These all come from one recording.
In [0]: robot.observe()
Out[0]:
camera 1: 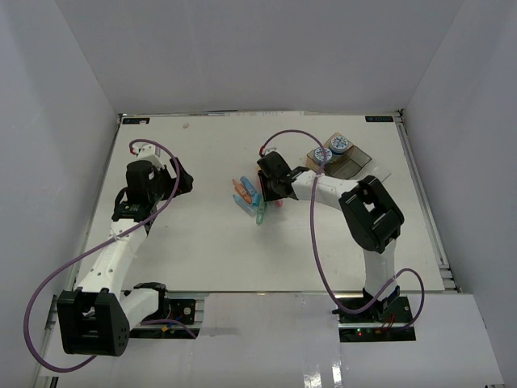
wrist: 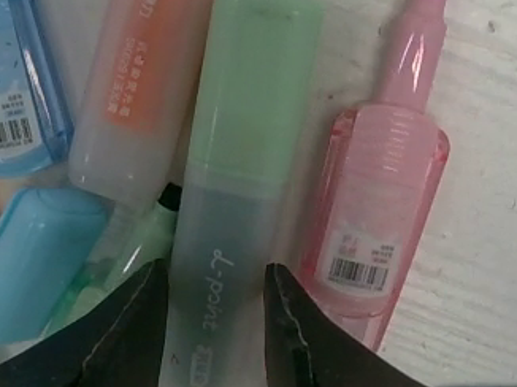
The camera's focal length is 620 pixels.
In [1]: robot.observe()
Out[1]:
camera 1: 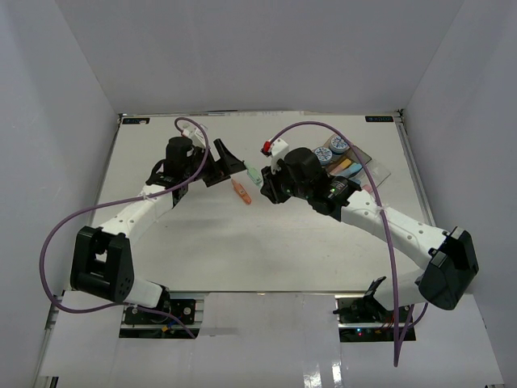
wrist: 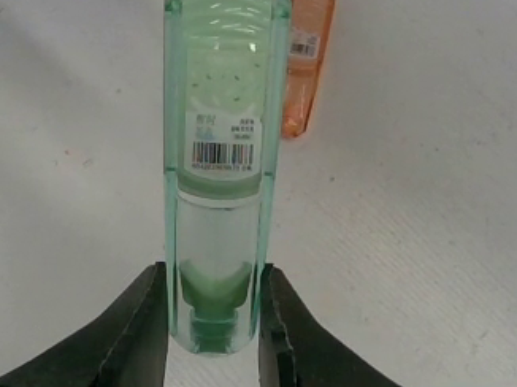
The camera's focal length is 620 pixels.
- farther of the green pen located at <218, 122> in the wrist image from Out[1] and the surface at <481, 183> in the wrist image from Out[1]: the surface at <481, 183> in the wrist image from Out[1]
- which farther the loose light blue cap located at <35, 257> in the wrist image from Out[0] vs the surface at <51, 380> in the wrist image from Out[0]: the loose light blue cap located at <35, 257> in the wrist image from Out[0]
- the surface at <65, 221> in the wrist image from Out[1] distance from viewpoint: 35.1 centimetres
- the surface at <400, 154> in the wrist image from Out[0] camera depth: 14.2 centimetres
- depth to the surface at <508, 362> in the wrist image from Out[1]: 32.4 centimetres
